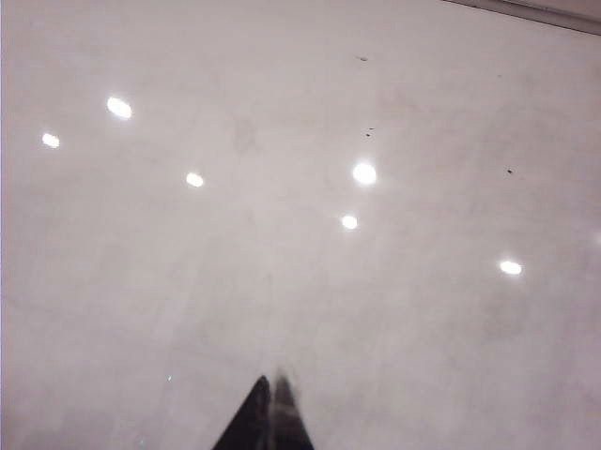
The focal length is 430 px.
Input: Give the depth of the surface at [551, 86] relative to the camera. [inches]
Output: Approx. 15.6 in.
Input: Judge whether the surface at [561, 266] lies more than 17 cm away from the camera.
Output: Yes.
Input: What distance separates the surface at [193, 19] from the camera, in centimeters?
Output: Approx. 41.2 cm.
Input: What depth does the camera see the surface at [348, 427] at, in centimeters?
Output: Approx. 34.2 cm.
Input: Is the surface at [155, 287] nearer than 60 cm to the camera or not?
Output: Yes.
